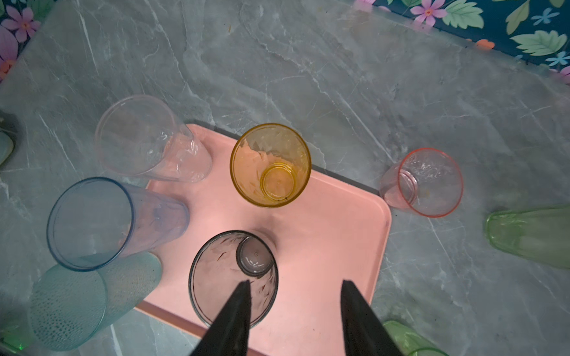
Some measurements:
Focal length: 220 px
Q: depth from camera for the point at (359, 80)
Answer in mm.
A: 390
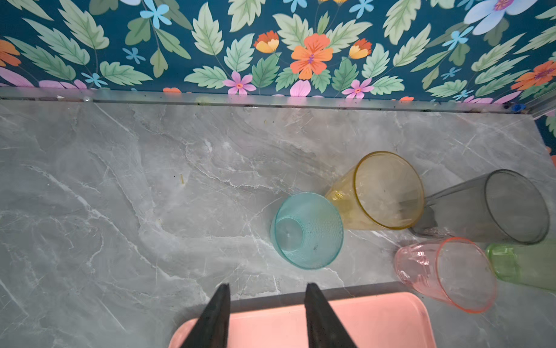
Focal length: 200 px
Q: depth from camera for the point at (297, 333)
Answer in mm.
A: 290
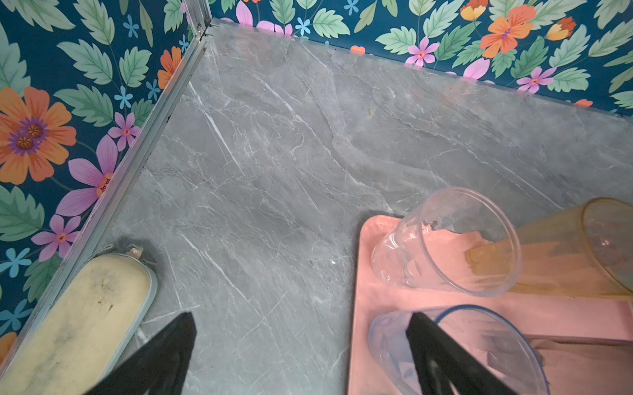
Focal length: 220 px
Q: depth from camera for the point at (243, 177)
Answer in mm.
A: 333
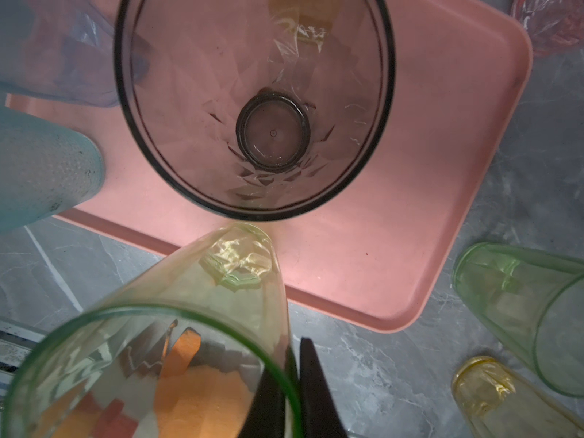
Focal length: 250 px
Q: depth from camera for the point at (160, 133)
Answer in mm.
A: 79
